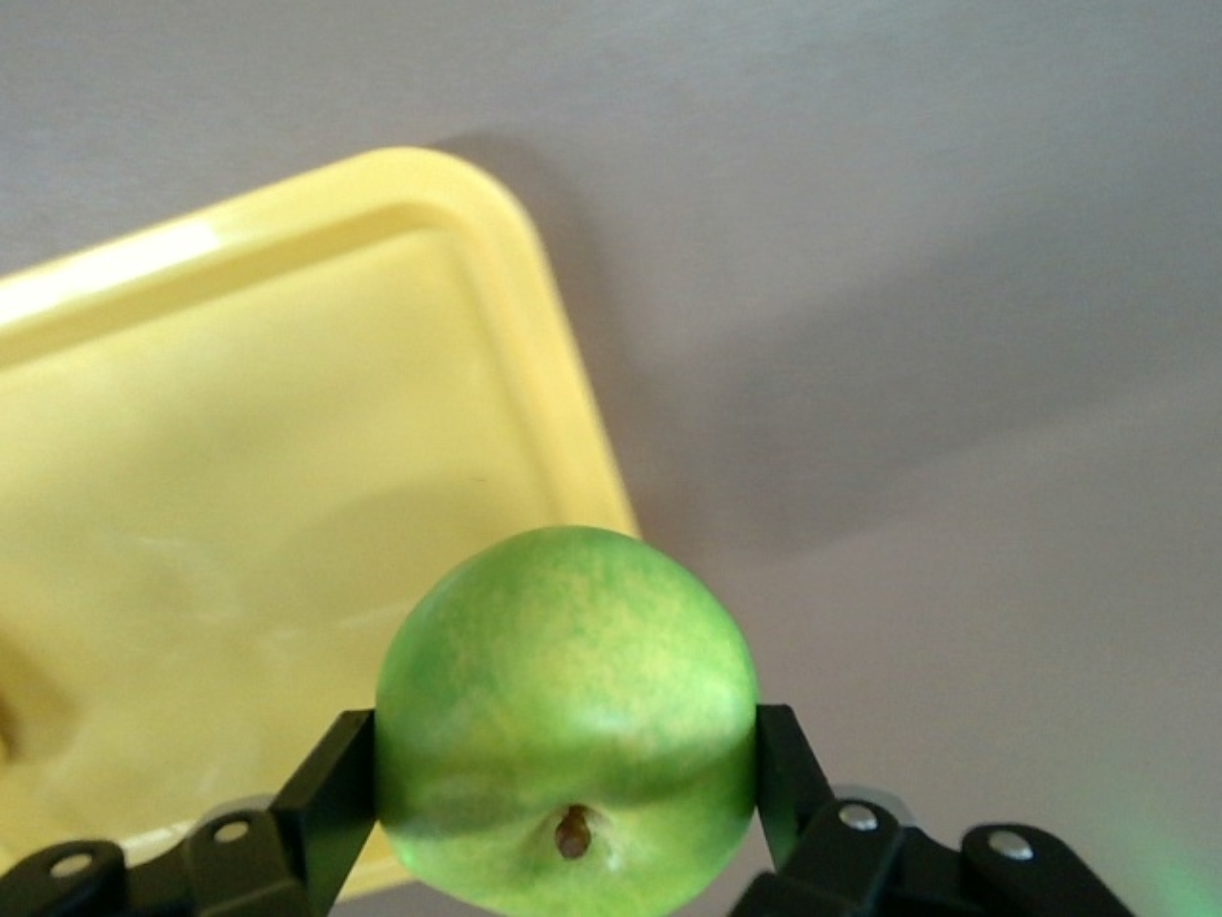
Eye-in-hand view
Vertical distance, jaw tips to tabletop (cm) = 12
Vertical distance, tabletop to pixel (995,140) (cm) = 0
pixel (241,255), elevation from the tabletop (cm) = 3
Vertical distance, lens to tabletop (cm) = 25
